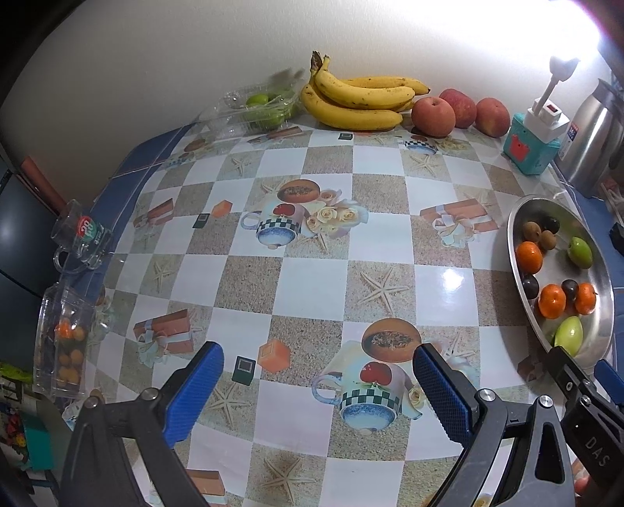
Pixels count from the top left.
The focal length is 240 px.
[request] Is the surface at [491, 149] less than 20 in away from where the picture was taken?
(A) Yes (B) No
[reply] A
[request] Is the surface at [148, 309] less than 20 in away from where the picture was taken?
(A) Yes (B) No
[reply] A
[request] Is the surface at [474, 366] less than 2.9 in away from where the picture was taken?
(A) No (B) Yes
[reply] A
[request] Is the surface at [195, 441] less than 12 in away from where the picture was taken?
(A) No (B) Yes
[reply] B
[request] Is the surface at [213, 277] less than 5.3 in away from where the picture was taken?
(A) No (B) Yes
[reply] A
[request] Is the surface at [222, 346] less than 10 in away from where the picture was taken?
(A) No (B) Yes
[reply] B
